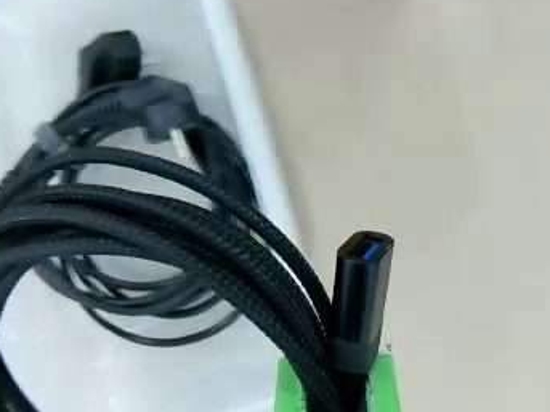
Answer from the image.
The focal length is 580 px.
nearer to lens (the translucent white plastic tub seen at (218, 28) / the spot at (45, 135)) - The translucent white plastic tub seen at (218, 28).
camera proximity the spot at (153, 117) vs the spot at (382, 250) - The spot at (382, 250).
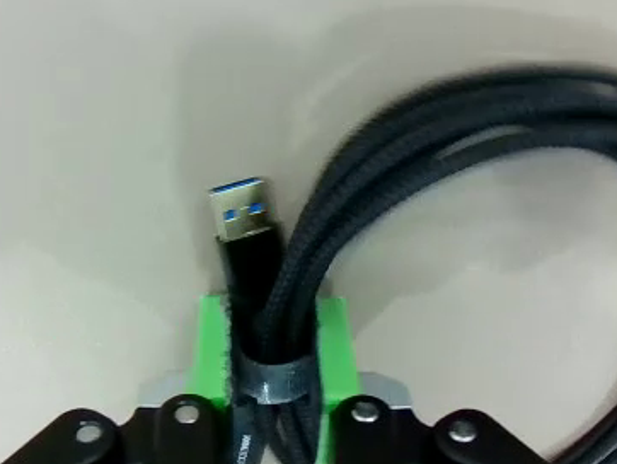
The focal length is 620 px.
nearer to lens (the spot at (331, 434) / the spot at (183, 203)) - The spot at (331, 434).
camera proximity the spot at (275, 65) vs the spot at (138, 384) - The spot at (275, 65).
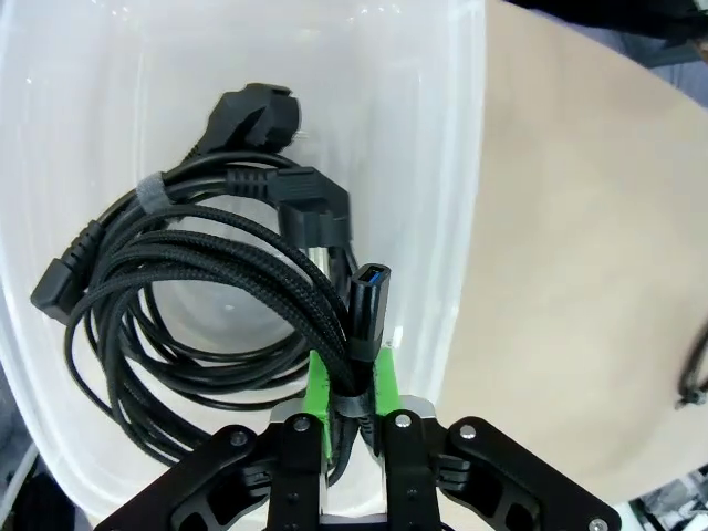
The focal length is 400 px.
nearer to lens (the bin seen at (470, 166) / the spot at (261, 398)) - The bin seen at (470, 166).
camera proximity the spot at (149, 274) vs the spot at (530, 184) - The spot at (149, 274).
